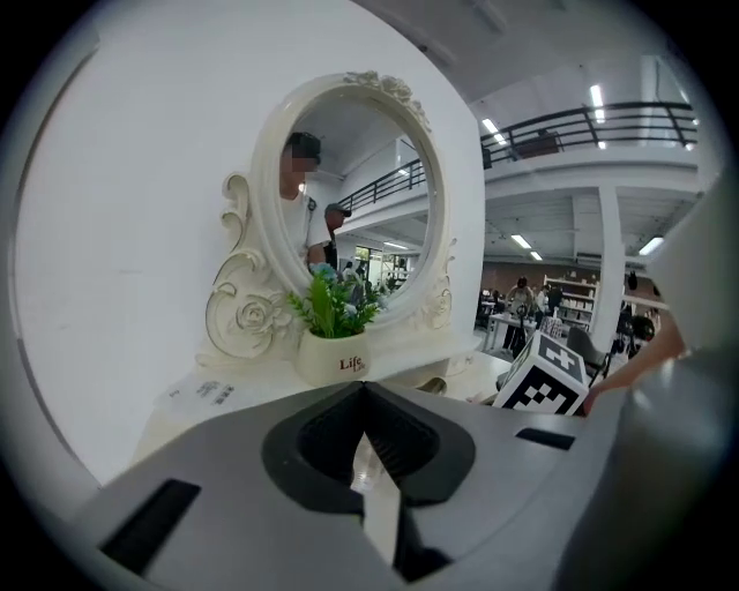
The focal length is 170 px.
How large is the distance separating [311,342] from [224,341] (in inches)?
6.12

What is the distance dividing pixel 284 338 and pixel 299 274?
0.13 metres

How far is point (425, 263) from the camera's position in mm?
495

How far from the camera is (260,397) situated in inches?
7.90

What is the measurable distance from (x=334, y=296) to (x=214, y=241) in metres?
0.22

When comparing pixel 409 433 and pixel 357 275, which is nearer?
pixel 409 433

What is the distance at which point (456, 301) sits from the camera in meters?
0.61

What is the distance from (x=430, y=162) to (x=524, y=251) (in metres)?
5.62

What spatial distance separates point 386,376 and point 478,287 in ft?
2.32

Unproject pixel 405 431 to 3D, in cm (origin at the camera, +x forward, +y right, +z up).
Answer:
(6.2, 1.7, -5.8)

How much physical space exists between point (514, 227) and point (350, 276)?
4.89 meters

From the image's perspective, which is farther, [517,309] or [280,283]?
[517,309]

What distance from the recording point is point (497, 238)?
3.86 meters

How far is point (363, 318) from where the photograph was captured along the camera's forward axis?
289 mm

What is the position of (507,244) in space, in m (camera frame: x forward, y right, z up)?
(3.928, 3.918, 1.424)

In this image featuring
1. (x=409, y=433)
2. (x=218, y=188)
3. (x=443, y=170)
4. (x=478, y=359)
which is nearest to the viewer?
(x=409, y=433)

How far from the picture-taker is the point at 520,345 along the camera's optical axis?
6.558ft

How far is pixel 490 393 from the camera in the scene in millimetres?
383

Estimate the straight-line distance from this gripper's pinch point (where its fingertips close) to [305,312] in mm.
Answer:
208

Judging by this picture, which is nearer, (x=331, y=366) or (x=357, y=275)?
(x=331, y=366)

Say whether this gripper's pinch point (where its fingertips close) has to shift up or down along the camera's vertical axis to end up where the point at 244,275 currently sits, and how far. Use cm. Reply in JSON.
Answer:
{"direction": "up", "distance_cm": 8.7}

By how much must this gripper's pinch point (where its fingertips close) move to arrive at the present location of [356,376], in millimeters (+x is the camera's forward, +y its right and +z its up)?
(159, -24, -80)

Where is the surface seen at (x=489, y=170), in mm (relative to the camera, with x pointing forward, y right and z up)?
(2062, 1958, 1996)

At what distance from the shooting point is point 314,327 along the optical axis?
286 millimetres

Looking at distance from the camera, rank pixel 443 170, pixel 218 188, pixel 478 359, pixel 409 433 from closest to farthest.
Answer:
pixel 409 433 → pixel 218 188 → pixel 443 170 → pixel 478 359

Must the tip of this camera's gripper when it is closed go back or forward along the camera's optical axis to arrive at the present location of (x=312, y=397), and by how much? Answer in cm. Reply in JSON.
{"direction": "back", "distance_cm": 3.3}

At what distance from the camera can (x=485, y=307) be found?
452.8 centimetres
